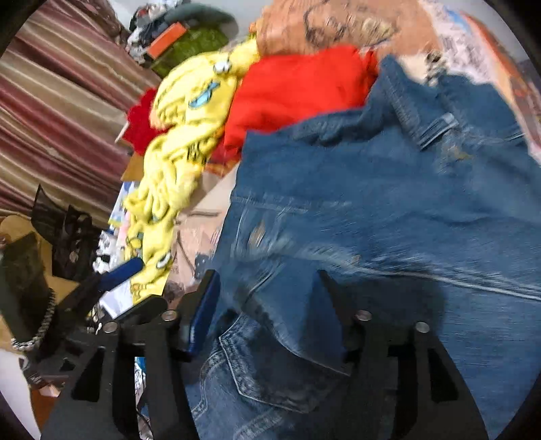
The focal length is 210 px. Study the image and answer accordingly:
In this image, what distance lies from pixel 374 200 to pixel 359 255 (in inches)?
1.84

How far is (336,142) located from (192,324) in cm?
20.7

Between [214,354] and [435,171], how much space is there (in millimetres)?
245

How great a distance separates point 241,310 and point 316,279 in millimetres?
73

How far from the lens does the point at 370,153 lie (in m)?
0.168

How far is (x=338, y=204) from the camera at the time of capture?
160 millimetres

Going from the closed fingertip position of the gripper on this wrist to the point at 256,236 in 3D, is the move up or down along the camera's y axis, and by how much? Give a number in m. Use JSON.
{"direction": "up", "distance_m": 0.026}

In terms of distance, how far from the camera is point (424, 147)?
0.133m

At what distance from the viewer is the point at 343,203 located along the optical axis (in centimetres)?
15.8

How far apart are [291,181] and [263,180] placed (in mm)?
34

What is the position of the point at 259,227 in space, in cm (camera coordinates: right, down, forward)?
(-0.4, 0.3, 19.7)

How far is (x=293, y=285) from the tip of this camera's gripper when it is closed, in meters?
0.030

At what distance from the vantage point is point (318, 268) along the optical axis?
14.4 centimetres

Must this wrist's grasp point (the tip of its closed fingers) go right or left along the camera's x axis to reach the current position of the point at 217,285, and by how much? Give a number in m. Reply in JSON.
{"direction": "left", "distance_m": 0.027}

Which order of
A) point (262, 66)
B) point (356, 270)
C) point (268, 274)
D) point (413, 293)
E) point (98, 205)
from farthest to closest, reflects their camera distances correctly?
point (98, 205), point (262, 66), point (268, 274), point (356, 270), point (413, 293)

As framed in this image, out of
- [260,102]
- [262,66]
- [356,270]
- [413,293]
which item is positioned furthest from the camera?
[262,66]

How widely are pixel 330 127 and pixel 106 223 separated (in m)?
1.912

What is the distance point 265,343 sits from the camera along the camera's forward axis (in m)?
0.143

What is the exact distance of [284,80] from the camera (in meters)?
0.258

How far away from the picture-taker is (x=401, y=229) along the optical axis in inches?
4.79

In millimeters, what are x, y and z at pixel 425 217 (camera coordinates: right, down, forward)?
(115, -6, 117)

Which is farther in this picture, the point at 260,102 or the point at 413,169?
the point at 260,102

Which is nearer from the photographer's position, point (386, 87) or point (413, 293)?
point (413, 293)

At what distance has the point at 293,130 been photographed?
0.223m

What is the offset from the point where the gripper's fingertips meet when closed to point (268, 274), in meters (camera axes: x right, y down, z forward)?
(0.003, 0.004, 0.038)

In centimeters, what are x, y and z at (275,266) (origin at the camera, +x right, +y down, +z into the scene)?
(0.9, 3.4, 16.7)
